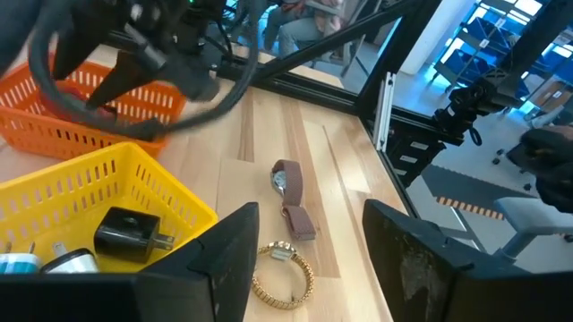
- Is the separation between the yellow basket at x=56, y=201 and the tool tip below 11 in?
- Yes
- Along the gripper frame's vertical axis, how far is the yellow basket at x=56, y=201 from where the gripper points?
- Down 1.9 in
